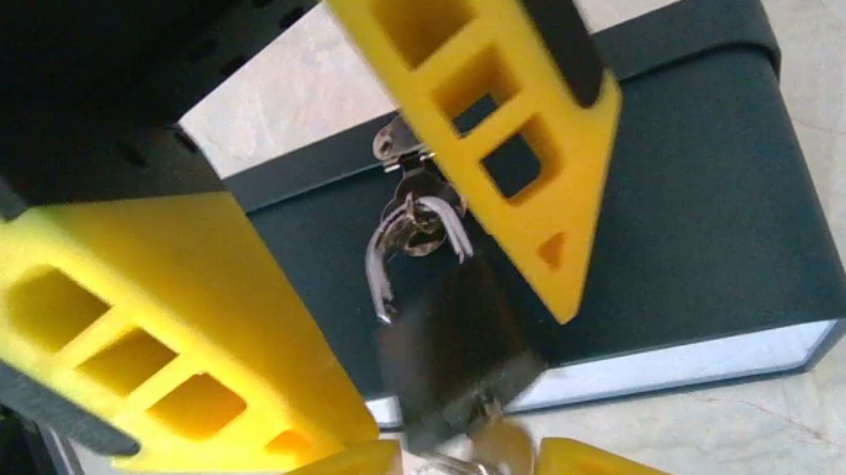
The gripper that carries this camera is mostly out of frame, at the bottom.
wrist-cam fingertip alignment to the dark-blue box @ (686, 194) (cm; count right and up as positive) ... (+4.5, +3.2)
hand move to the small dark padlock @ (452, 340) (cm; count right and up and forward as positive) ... (-0.3, +0.9, +2.3)
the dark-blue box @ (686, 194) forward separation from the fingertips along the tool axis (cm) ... 4.3
